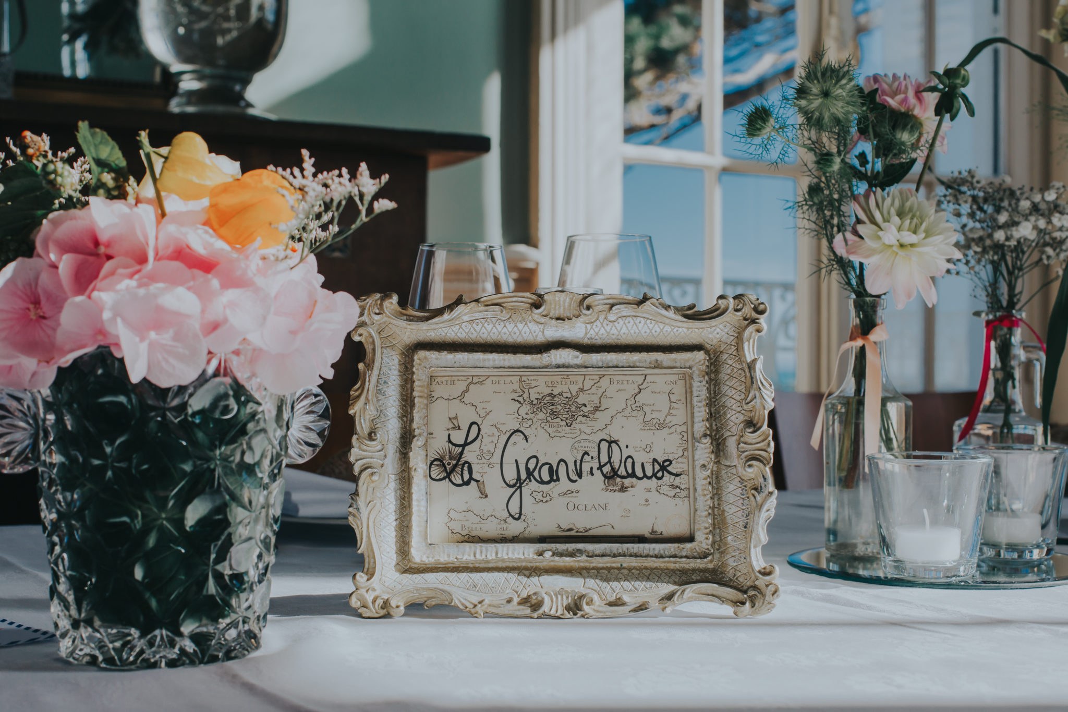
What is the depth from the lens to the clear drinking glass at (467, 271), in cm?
69.6
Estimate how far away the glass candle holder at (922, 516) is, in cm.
65.8
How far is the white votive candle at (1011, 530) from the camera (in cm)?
74.2
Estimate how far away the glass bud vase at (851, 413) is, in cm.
76.0
